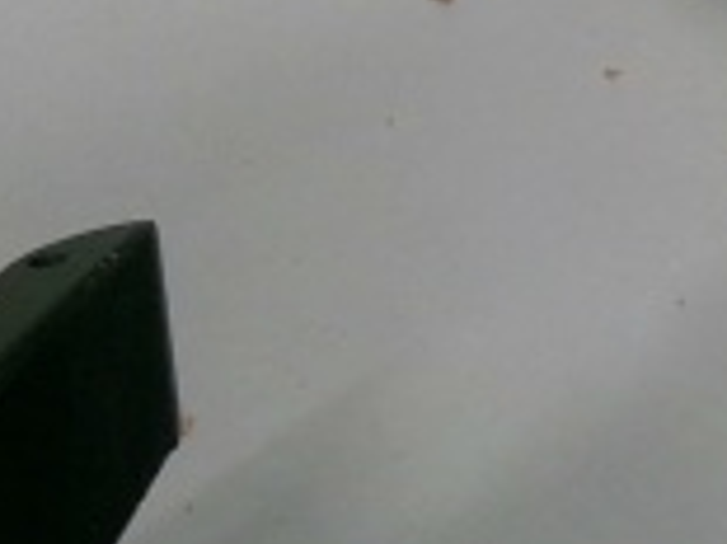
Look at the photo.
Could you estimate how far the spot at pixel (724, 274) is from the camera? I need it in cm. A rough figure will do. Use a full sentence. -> The image puts the spot at pixel (724, 274) at a depth of 14 centimetres.
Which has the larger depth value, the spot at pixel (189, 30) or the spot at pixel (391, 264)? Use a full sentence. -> Measured from the camera, the farther of the spot at pixel (189, 30) and the spot at pixel (391, 264) is the spot at pixel (189, 30).
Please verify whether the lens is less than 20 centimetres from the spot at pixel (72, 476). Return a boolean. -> True
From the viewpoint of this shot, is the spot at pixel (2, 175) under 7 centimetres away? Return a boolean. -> False
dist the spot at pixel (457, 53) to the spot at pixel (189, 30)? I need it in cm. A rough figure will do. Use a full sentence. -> Measured point to point, the spot at pixel (457, 53) and the spot at pixel (189, 30) are 4 centimetres apart.
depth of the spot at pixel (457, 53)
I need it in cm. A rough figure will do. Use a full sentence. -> In camera coordinates, the spot at pixel (457, 53) has a depth of 16 centimetres.
